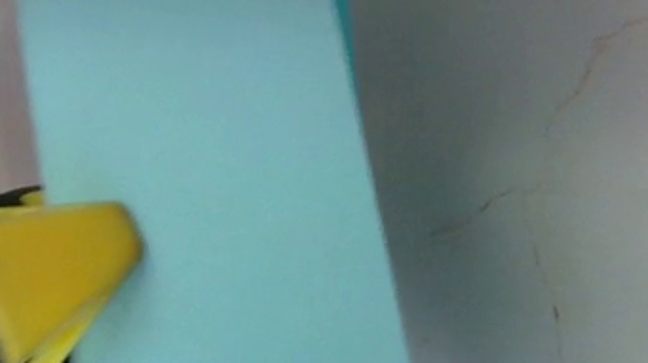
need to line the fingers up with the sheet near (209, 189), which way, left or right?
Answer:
Left.
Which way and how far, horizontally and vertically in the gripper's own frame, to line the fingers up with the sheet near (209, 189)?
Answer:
Left: 2.0 cm / down: 2.6 cm.
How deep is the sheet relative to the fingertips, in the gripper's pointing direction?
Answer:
7.1 cm.
